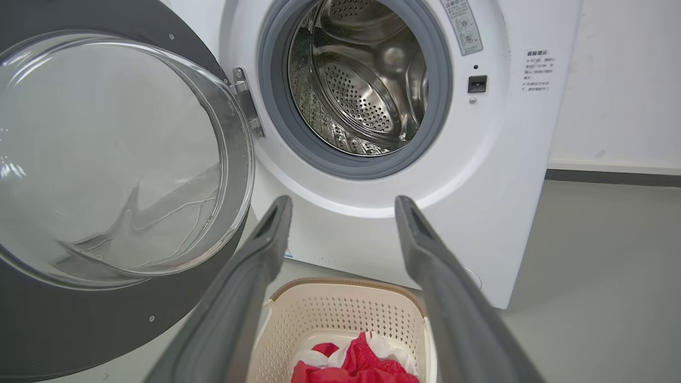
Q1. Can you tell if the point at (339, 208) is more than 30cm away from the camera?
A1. Yes

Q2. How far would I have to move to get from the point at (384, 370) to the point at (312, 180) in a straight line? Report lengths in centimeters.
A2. 38.6

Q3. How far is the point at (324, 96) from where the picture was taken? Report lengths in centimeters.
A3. 86.6

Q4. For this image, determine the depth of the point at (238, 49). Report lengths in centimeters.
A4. 48.0

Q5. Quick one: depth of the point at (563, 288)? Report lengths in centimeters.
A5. 57.8

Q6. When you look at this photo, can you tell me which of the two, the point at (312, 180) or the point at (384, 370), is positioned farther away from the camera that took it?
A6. point at (312, 180)

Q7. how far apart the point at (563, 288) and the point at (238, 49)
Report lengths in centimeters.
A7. 85.1

